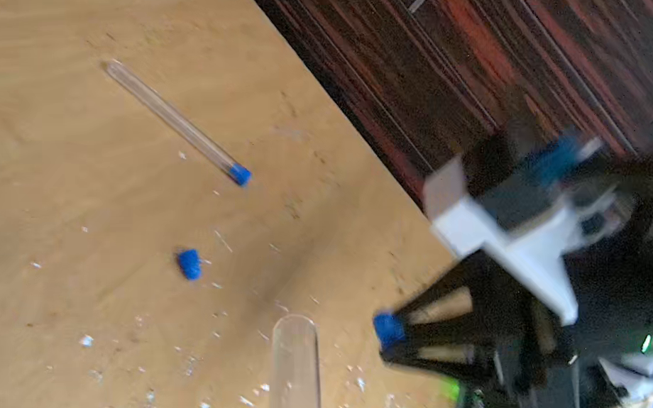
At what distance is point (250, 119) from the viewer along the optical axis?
57.6cm

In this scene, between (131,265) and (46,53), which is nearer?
(131,265)

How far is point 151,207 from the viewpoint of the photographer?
0.393 m

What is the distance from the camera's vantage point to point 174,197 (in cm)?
41.9

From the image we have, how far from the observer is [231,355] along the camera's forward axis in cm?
36.5

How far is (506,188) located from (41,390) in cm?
26.8

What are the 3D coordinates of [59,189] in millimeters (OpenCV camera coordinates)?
(-196, -9, 340)

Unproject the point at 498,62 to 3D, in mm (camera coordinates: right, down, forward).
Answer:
(234, -176, 720)

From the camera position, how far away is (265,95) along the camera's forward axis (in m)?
0.627

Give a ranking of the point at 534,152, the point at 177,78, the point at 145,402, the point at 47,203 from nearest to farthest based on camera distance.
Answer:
the point at 534,152, the point at 145,402, the point at 47,203, the point at 177,78

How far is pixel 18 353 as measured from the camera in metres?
0.257

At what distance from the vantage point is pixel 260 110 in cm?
59.9

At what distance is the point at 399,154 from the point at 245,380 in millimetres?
515

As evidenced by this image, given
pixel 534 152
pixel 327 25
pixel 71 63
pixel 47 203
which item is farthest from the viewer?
pixel 327 25

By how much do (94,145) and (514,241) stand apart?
32.7 centimetres

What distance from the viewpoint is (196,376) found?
0.333 metres

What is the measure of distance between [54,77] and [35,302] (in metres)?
0.200

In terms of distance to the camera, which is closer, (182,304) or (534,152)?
(534,152)

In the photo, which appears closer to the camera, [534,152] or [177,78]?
[534,152]

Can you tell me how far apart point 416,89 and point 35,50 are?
1.720 ft

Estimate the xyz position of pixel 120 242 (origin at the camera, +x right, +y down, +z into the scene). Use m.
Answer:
(-0.157, 0.028, 0.351)

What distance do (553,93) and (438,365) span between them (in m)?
0.531

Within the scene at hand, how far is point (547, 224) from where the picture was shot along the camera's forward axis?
0.221 metres
